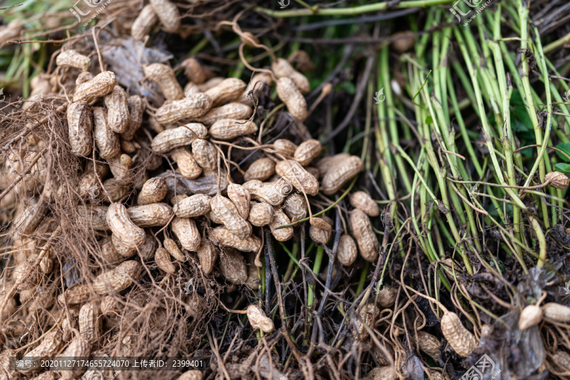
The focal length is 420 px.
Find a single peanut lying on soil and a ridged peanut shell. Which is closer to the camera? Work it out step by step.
Single peanut lying on soil: pixel (118, 278), depth ≈ 24.5 cm
Ridged peanut shell: pixel (183, 108), depth ≈ 27.0 cm
Comparison: 24.5 < 27.0
Answer: single peanut lying on soil
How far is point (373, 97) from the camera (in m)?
0.34
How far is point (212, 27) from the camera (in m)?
0.34
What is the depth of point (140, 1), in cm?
31.5
